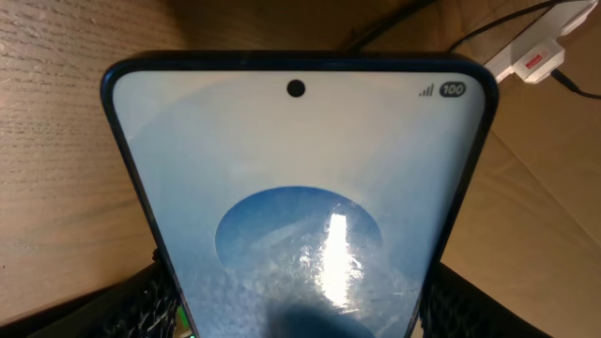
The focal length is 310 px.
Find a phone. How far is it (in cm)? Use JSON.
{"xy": [301, 153], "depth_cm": 6.6}
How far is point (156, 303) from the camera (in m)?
0.081
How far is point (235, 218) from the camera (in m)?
0.075
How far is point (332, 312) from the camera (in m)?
0.090
